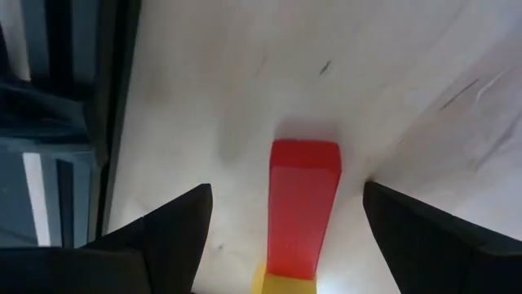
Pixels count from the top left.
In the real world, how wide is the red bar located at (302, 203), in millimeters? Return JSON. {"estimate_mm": 23}
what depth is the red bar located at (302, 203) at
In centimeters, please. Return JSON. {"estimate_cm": 10.0}
